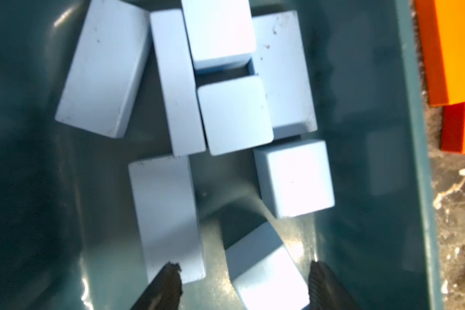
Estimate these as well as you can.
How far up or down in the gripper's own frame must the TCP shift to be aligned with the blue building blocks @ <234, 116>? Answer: Up 1.7 in
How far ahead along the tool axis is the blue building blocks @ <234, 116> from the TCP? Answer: 1.6 in
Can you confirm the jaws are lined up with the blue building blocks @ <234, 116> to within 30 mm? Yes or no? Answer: No
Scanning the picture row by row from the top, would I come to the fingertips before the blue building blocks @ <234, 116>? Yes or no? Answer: No
